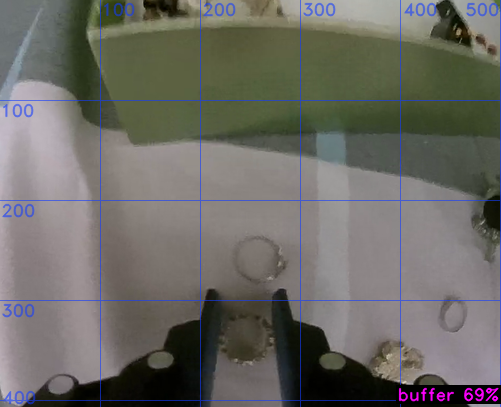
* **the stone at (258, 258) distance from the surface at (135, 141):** 7.3 centimetres
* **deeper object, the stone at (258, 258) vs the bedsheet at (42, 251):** The stone
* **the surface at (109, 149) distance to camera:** 13.6 centimetres
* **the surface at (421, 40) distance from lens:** 8.8 centimetres
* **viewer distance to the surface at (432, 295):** 14.0 centimetres
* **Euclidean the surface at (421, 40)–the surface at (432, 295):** 11.6 centimetres
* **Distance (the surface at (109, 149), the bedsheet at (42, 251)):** 5.5 centimetres
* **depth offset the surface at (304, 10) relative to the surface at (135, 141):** 4.1 centimetres
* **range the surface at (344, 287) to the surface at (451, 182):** 9.0 centimetres
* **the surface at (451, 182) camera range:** 15.9 centimetres
